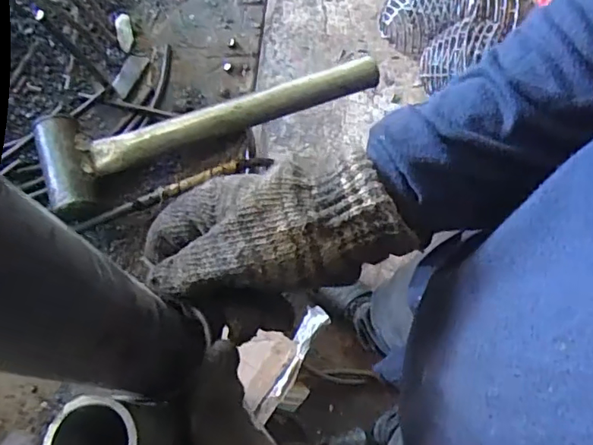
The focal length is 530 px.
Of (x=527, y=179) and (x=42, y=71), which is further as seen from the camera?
(x=42, y=71)

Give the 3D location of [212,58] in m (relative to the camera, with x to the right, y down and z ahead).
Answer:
(-0.065, -0.127, 0.415)

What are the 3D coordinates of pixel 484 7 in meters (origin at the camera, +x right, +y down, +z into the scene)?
(0.507, -0.583, 1.443)

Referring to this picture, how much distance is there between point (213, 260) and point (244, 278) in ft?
0.064

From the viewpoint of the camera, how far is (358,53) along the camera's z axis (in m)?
1.513

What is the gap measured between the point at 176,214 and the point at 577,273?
0.688ft

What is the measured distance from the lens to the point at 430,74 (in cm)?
139.4

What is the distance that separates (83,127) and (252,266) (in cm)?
20.7

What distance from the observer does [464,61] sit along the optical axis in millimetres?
1311

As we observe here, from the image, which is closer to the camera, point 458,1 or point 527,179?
point 527,179

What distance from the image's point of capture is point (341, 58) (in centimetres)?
151.0

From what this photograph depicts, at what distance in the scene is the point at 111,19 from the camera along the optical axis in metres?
0.424

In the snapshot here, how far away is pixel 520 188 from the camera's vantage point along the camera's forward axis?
0.293 m

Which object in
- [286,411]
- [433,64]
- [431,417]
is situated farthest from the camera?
[433,64]

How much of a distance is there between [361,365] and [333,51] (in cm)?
86.9

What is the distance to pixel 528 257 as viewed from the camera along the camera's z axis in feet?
0.848

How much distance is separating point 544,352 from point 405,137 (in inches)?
5.01

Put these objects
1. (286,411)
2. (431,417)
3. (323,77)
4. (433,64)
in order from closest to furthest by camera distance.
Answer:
(431,417) < (323,77) < (286,411) < (433,64)

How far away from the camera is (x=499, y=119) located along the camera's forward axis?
0.288 m

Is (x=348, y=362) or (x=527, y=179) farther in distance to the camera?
(x=348, y=362)

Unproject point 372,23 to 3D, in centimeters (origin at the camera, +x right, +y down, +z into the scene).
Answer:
(21.7, -57.0, 152.4)

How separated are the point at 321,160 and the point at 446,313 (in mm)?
1130

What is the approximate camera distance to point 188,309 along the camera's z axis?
0.314 metres
